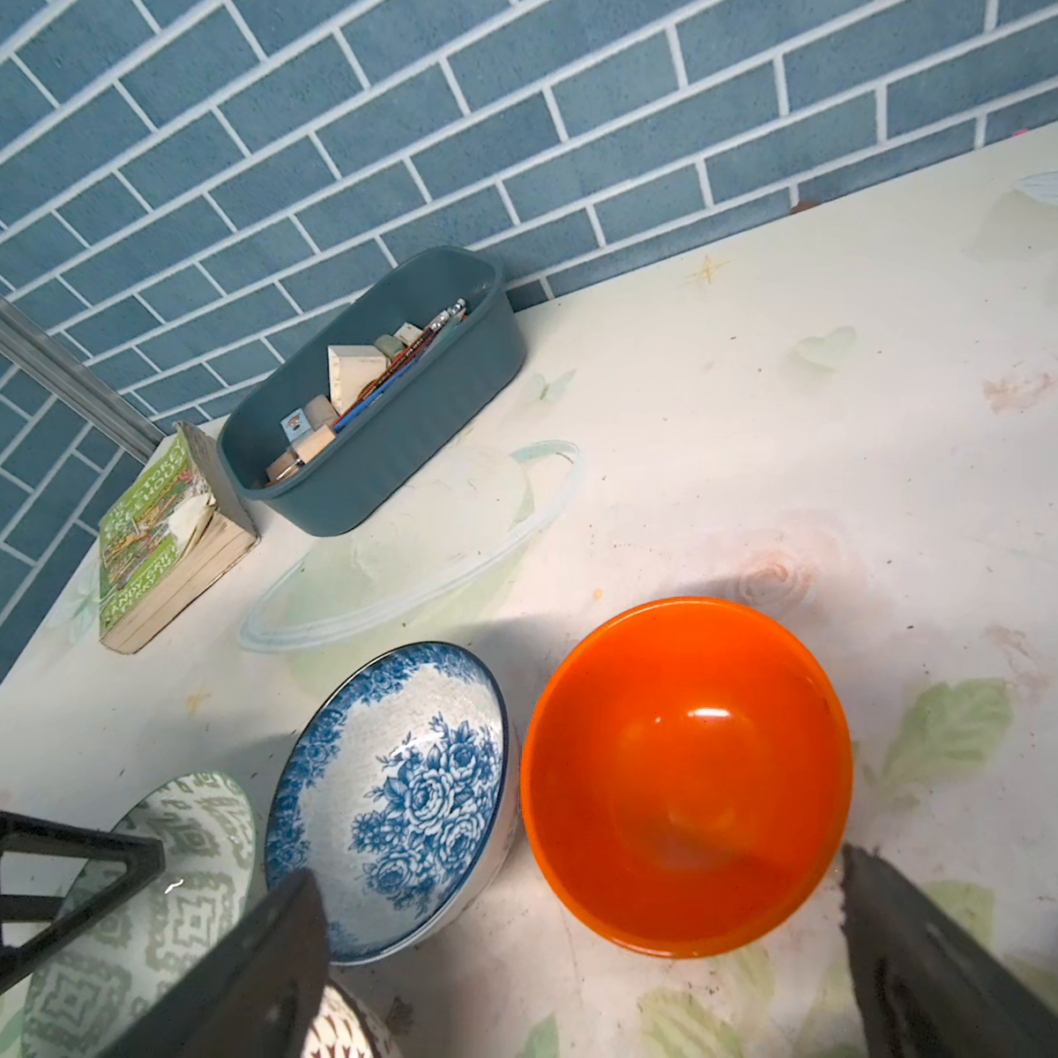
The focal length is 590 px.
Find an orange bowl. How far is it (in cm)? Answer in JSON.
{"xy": [689, 736], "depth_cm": 24.4}
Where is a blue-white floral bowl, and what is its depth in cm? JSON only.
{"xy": [395, 813], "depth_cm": 28.4}
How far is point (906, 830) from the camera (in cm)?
21.3
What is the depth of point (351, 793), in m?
0.282
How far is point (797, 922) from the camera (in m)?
0.212
